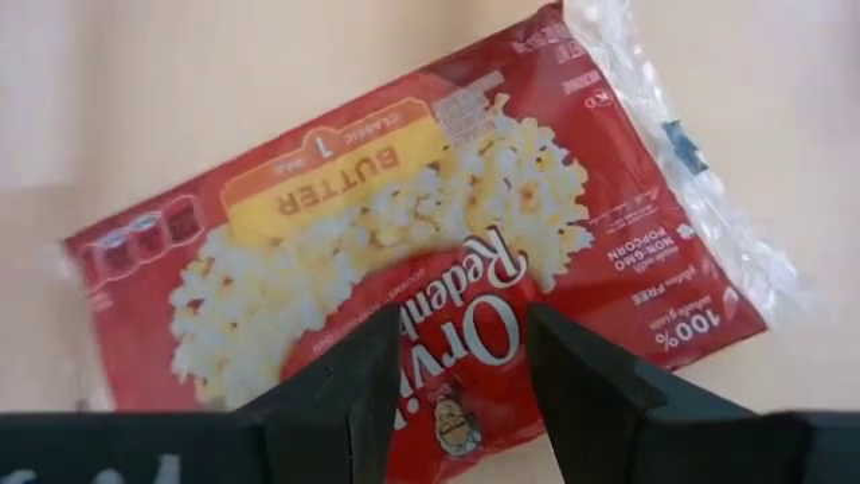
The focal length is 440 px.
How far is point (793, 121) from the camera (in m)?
0.127
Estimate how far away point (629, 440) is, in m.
0.063
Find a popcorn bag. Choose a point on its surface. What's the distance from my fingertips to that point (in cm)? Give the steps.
Where the fingertips would meet: pixel (472, 319), depth: about 10.9 cm
Popcorn bag: pixel (473, 196), depth: about 11.3 cm
Forward = object depth - fingertip depth = 11.3 - 10.9 = 0.4 cm
Right of the fingertips: about 0.1 cm
Down from the fingertips: about -3.1 cm
Straight-line distance = sqrt(forward^2 + right^2 + down^2) = sqrt(0.4^2 + 0.1^2 + (-3.1)^2) = 3.1 cm
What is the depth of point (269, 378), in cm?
10.9
